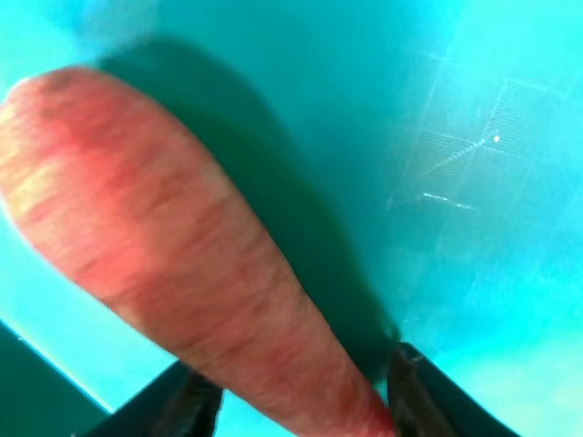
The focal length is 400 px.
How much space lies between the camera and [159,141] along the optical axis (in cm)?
6.2

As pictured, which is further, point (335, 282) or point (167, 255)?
point (335, 282)

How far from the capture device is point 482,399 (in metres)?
0.104

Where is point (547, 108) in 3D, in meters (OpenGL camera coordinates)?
(0.049, 0.021, -0.073)

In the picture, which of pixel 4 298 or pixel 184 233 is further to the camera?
pixel 4 298

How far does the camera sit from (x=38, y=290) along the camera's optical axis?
0.290ft

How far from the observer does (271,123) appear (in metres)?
0.074

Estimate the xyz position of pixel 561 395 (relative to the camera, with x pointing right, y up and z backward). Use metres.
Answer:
(0.073, -0.048, -0.103)

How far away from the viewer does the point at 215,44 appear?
0.227 feet

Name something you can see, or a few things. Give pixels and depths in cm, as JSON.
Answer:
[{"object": "carrot", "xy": [160, 243], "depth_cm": 6.1}]

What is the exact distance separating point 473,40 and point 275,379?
7.1 cm

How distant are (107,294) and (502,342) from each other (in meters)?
0.090

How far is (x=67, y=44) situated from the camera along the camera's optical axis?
0.069m

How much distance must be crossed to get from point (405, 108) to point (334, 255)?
3.3 cm

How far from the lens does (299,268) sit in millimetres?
87

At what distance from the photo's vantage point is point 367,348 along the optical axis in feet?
0.314
